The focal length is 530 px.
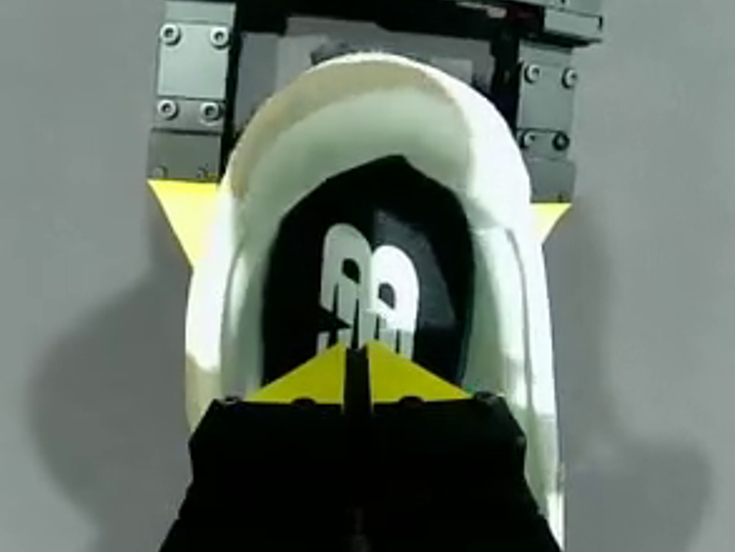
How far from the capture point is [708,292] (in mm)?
208

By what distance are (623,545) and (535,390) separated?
182 mm

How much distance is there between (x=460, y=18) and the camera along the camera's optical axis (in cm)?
18.4

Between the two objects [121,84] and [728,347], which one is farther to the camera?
[728,347]

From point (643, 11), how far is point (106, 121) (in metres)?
0.230

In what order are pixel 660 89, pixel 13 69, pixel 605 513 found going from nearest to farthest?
pixel 13 69 → pixel 660 89 → pixel 605 513

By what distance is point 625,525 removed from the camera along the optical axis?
218 mm

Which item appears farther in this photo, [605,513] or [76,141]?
[605,513]

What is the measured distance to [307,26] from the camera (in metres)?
0.179

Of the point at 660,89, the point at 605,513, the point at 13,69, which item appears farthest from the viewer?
the point at 605,513

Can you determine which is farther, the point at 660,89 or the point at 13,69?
the point at 660,89

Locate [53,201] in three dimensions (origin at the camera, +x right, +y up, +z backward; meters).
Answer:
(-0.120, 0.023, -0.178)

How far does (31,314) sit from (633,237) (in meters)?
0.245

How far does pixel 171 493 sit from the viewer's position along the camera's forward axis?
0.196m

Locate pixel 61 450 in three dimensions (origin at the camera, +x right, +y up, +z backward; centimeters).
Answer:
(-12.5, -8.0, -19.0)

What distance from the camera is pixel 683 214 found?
0.202 meters

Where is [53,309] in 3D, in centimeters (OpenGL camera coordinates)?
(-12.1, -1.9, -18.3)

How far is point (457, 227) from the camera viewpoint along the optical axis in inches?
5.79

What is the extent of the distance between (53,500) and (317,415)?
17.8cm

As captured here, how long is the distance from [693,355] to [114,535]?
0.266 m

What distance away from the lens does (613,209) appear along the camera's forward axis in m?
0.198

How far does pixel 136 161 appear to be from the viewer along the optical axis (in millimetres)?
179

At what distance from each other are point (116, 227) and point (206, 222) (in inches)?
2.60
